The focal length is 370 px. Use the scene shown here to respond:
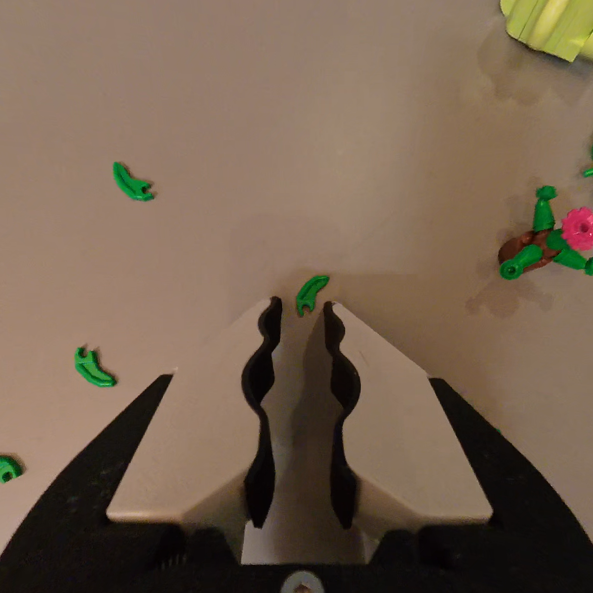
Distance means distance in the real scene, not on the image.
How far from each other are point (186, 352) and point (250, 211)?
0.210 ft

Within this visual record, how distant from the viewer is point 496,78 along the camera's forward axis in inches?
7.09

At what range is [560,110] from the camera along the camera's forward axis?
0.180m

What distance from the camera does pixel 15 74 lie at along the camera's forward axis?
0.165 meters

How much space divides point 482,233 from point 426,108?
6.1 cm

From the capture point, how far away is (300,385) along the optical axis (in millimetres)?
150

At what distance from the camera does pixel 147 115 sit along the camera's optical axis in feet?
0.545

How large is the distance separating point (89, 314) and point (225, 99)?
10.5cm

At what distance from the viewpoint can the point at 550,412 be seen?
0.154m

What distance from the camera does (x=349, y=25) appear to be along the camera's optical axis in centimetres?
18.0

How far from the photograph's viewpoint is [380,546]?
0.054 m

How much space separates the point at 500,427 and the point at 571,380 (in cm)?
3.9

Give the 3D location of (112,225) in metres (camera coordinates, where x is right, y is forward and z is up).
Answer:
(-0.073, 0.157, 0.027)

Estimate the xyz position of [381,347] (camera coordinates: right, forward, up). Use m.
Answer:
(0.025, 0.105, -0.015)

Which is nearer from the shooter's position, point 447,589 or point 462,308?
point 447,589

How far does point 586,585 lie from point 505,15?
22.3 centimetres

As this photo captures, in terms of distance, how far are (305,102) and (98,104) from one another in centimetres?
8.5

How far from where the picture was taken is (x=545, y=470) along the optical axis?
5.89 inches

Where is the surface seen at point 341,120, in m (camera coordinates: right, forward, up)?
(0.020, 0.172, 0.075)
